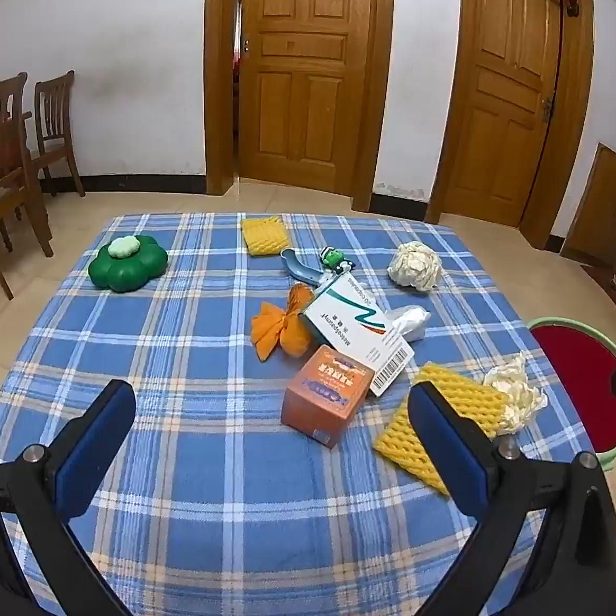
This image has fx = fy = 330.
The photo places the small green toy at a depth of 37.1 centimeters.
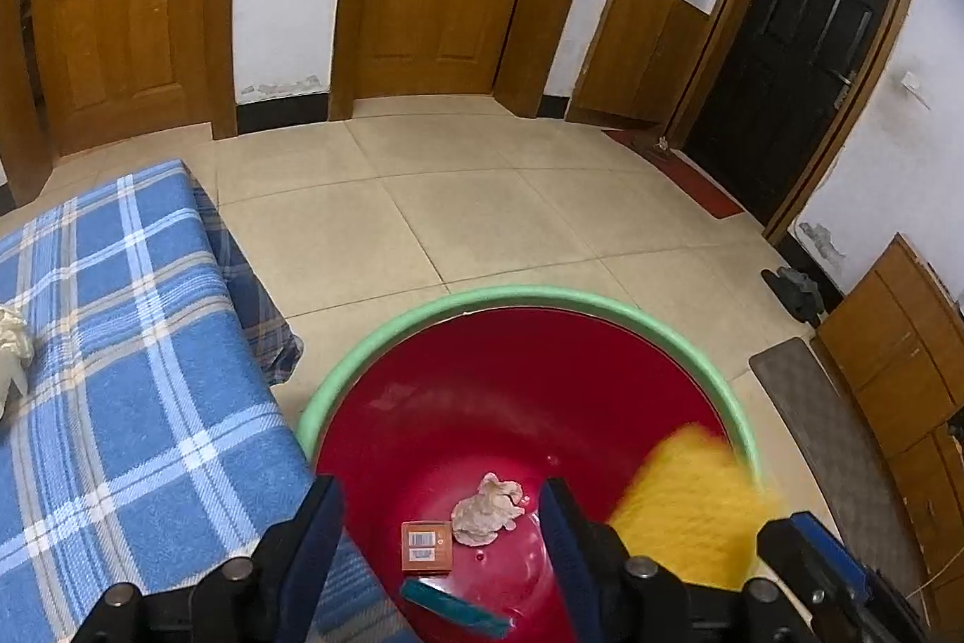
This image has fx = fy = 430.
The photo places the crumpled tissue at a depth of 38.8 centimeters.
